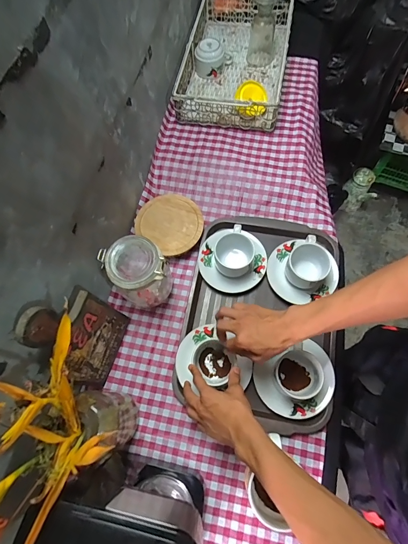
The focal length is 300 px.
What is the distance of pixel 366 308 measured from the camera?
1.258 ft

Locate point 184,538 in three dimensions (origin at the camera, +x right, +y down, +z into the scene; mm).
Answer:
(-20, 275, 309)

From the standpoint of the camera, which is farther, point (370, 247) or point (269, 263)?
point (370, 247)

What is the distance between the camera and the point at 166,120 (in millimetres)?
758

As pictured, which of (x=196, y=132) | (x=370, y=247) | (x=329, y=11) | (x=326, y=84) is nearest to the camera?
(x=196, y=132)

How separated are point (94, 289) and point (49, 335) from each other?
0.600 ft

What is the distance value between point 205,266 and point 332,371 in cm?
32.1

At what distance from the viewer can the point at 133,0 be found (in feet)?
1.642

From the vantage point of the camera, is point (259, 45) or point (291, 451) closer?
point (291, 451)

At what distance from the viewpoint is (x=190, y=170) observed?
0.725 metres

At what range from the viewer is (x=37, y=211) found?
0.384 metres

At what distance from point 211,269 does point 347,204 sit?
1.055m

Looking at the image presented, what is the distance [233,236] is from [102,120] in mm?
316

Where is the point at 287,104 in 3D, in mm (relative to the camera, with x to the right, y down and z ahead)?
(212, -425, 761)

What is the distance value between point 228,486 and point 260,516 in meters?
0.089

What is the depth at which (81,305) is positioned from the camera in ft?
1.510

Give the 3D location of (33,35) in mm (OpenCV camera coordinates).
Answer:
(-184, -255, 323)

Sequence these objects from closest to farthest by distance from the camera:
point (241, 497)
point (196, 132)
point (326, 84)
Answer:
point (241, 497) → point (196, 132) → point (326, 84)

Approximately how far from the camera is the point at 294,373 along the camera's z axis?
57.2 centimetres

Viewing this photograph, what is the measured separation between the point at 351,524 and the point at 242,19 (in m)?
1.080

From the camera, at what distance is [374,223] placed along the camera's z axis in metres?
1.435

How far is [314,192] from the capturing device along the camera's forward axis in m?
0.707
